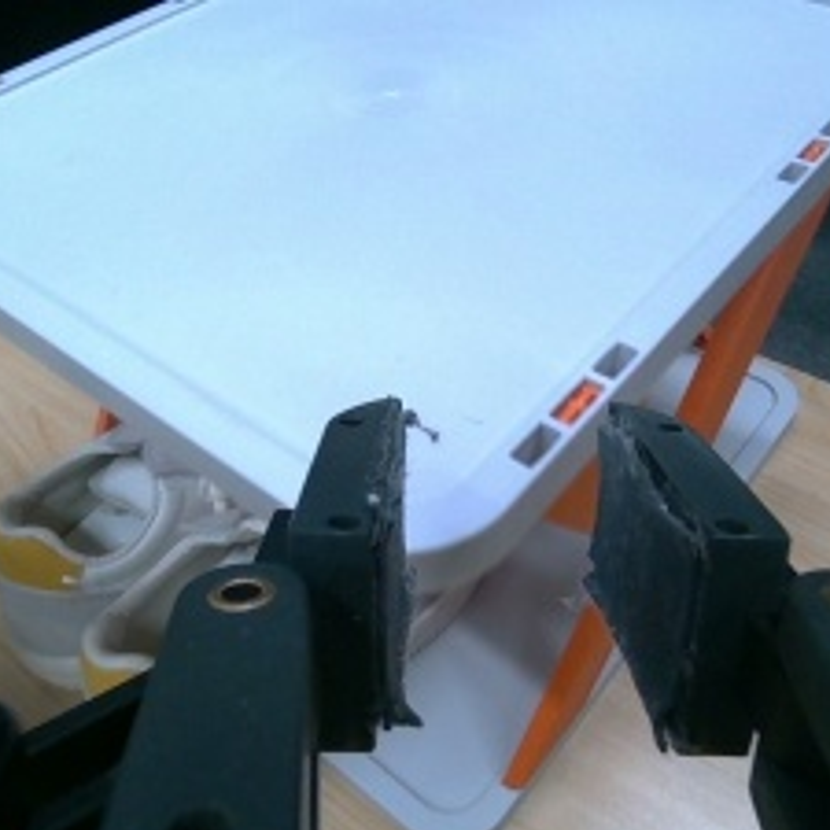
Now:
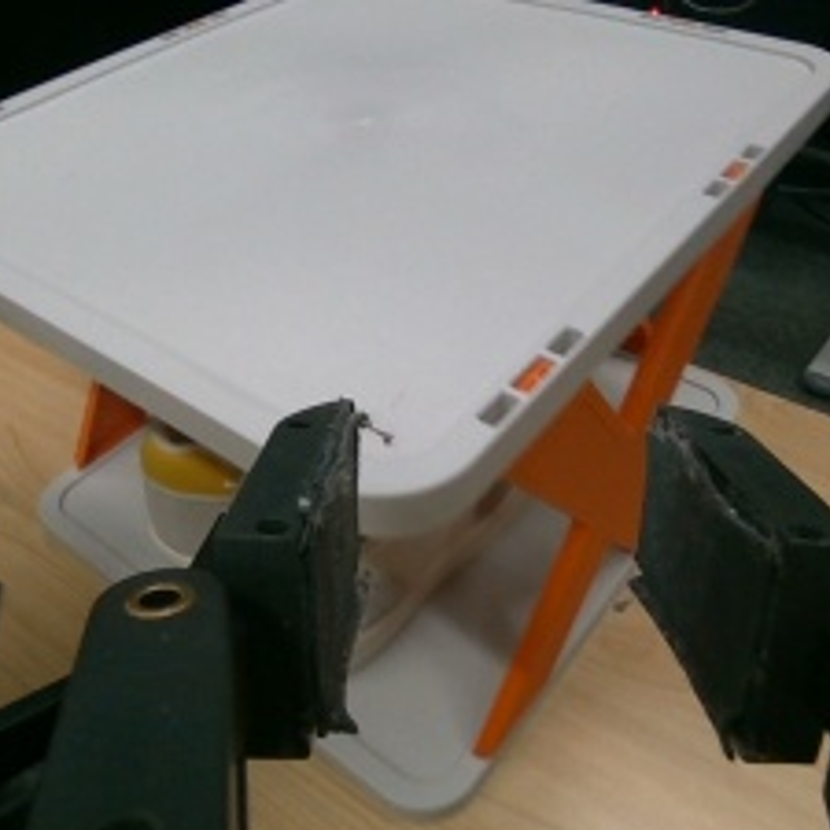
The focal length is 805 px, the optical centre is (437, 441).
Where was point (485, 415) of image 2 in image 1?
[520, 452]
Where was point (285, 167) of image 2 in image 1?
[305, 148]
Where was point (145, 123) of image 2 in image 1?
[156, 98]
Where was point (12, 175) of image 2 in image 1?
[12, 157]
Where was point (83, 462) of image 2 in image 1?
hidden
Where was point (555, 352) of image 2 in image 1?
[603, 374]
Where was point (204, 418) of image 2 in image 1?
[200, 449]
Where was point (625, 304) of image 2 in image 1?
[686, 312]
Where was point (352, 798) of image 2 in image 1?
[375, 823]
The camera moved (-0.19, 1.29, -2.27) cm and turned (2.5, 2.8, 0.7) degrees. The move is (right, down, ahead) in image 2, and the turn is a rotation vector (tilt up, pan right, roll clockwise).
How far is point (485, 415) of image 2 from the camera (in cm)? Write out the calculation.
Same point in image 1: (520, 452)
Lens distortion: small
Corrected for the turn = (520, 452) rotated by (-2.5, -2.8, -0.7) degrees = (481, 486)
Disparity in y = 486 − 415 = 71 px
Pixels from centre = 486 − 441 = 45 px
Depth = (focal length × move down − pixels from centre × move ahead) ÷ disparity = (805 × 1.29 − 45 × (-2.27)) ÷ 71 = (1038.45 − (-102.15)) ÷ 71 = 1140.6 ÷ 71 = 16.1 cm
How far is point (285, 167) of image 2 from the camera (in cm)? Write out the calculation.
Same point in image 1: (305, 148)
Lens distortion: small
Corrected for the turn = (305, 148) rotated by (-2.5, -2.8, -0.7) degrees = (263, 187)
Disparity in x = 263 − 285 = -22 px
Pixels from centre = 263 − 437 = -174 px
Depth = (focal length × move right − pixels from centre × move ahead) ÷ disparity = (805 × (-0.19) − (-174) × (-2.27)) ÷ (-22) = (-152.95 − 394.98) ÷ (-22) = -547.93 ÷ (-22) = 24.9 cm
